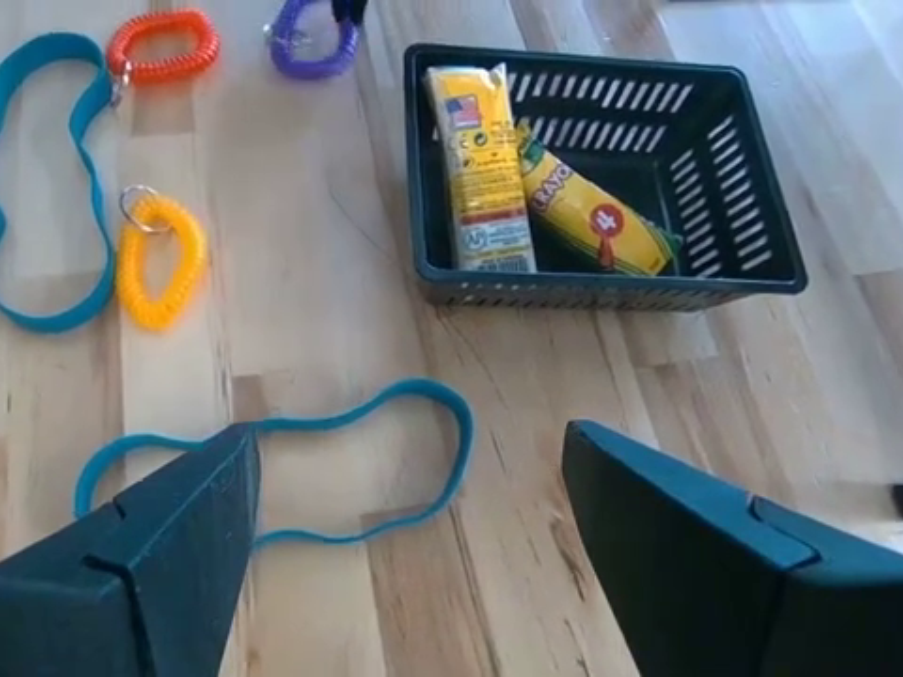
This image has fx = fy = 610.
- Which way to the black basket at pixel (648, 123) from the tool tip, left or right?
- right
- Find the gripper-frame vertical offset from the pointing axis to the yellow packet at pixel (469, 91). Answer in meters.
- up by 0.063 m
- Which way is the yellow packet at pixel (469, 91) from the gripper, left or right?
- right
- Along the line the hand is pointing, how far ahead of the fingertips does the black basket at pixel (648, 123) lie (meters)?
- roughly 0.216 m
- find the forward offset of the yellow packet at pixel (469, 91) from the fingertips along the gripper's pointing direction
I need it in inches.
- roughly 6.8 in
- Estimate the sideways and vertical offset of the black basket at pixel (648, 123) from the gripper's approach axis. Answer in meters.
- right by 0.126 m and up by 0.050 m
